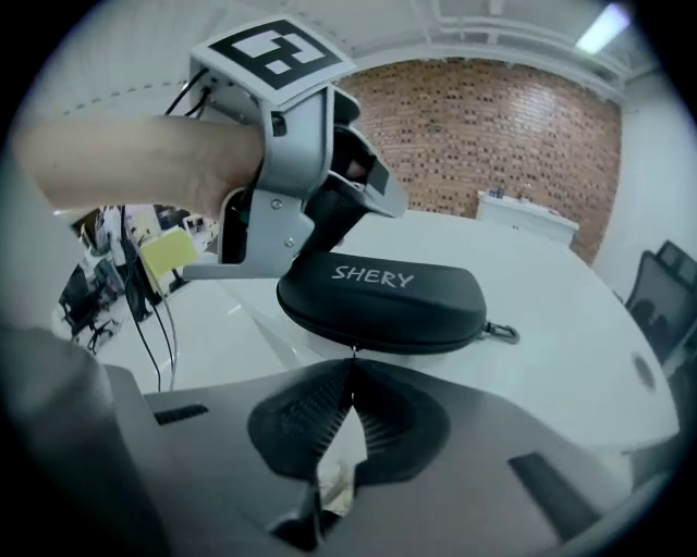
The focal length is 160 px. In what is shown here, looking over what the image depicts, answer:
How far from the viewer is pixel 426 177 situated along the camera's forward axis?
1.655m

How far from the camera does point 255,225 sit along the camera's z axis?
111 millimetres

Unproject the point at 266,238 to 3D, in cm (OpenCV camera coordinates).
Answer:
(-6.5, -3.1, 11.4)

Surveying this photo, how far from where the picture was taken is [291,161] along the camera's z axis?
108 millimetres

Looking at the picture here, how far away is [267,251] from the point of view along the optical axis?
0.115 metres

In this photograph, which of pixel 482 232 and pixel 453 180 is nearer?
pixel 482 232

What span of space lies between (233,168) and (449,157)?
2134mm

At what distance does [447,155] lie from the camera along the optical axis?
139.9cm

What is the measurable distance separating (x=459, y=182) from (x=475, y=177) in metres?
0.188

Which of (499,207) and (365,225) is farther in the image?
(499,207)

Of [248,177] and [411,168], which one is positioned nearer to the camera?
[248,177]

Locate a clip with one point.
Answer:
[500, 331]

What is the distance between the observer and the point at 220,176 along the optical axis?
0.111 m

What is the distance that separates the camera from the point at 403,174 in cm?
177.0

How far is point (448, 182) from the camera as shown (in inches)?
61.04

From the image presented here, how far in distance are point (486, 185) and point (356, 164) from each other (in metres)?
2.094

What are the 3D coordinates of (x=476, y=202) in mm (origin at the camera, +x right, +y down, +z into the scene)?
(1383, -861, 1486)

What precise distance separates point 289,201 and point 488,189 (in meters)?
2.155
